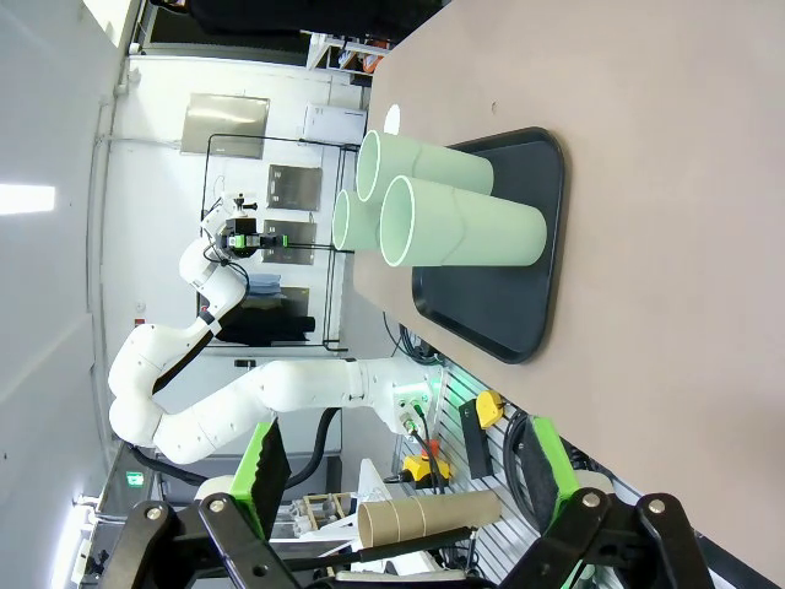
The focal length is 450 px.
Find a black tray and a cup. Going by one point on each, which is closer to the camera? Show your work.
Black tray: pixel (492, 306), depth ~ 53.9 cm
Cup: pixel (388, 156), depth ~ 47.2 cm
Depths: 47.2 < 53.9
Closer to the camera: cup
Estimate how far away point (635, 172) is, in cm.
33.1
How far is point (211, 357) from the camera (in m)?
4.081
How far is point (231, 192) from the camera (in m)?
3.955
